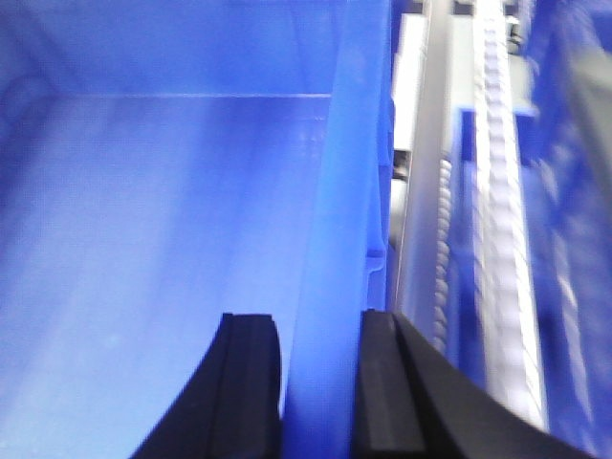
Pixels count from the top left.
Prompt: Measure how far point (57, 150) and point (157, 166) are from each other. In centimetres, please. Reply in plain English.
Response: About 8.8 centimetres.

Prompt: What depth would a depth sensor at the camera report for point (242, 212)? In centimetres, please. Reply in plain English.
Response: Estimated at 32.2 centimetres.

Prompt: what depth is point (489, 130) at
In centimetres, please. Reply in plain English.
Response: I'd say 55.8 centimetres.

